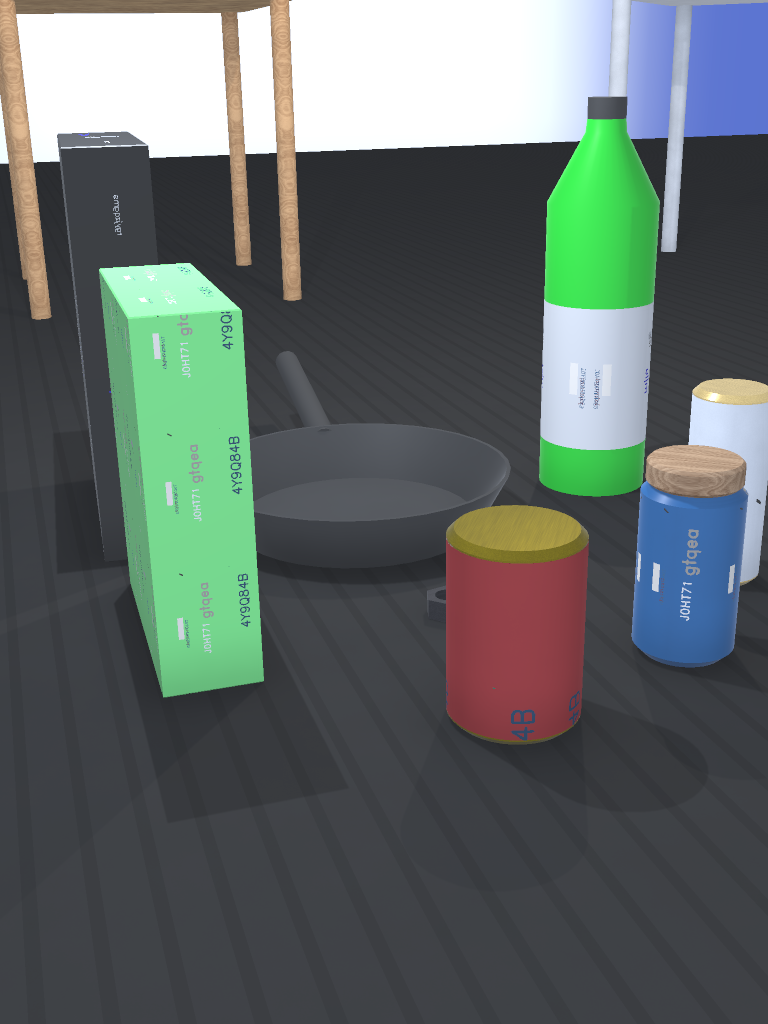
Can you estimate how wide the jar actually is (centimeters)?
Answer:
A gripper closing on the jar needs an opening of about 5.8 centimetres.
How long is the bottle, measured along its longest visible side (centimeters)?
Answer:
End to end, the bottle spans about 31.3 centimetres.
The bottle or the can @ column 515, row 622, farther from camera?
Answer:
Between the bottle and the can @ column 515, row 622, the greater distance from the camera belongs to the bottle.
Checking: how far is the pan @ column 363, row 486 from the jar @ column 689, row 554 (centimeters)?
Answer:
From the pan @ column 363, row 486 to the jar @ column 689, row 554 it is 38.6 centimetres.
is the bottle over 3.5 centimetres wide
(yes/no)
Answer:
yes
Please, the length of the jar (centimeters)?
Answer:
Measured end to end, the jar is approximately 13.0 centimetres.
